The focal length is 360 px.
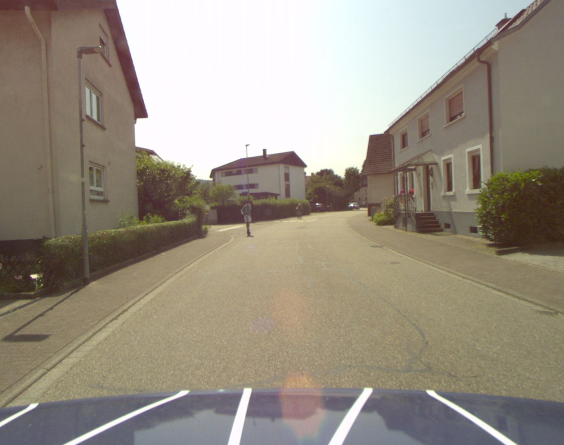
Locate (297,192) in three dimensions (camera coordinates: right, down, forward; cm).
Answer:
(246, -594, 6917)

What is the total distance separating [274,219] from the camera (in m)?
36.5

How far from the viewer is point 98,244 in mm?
7768

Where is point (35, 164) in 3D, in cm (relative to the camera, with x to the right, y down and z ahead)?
(-685, -160, 914)

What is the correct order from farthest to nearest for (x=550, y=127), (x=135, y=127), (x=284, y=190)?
(x=284, y=190)
(x=135, y=127)
(x=550, y=127)

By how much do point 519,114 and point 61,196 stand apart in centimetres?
1344

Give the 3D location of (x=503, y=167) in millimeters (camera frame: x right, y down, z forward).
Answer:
(6524, -1656, 11351)

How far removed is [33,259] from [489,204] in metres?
12.6

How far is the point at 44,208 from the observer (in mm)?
8728

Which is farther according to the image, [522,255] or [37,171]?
[522,255]

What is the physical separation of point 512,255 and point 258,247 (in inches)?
321

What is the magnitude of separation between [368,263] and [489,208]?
3933mm

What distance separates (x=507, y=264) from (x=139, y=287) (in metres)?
8.45

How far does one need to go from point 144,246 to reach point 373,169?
31.4 m

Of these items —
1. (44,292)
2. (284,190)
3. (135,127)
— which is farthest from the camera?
(284,190)

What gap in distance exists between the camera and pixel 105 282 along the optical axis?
779 cm

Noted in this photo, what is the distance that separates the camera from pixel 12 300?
19.3 ft

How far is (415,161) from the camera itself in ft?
54.4

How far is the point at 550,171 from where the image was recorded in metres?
10.9

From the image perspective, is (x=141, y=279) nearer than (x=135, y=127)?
Yes

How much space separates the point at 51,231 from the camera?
9302mm

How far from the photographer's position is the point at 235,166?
67.4 meters

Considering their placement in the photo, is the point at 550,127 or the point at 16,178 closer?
the point at 16,178
